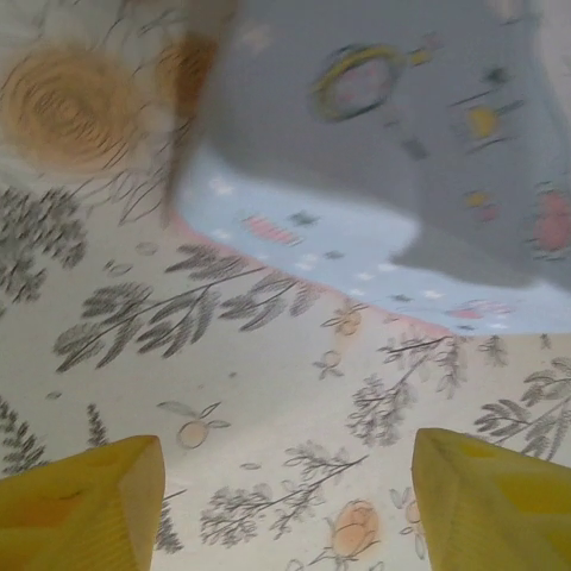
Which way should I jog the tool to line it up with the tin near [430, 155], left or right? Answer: Right, judging by the image.
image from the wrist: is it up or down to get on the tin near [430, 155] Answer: The answer is up.
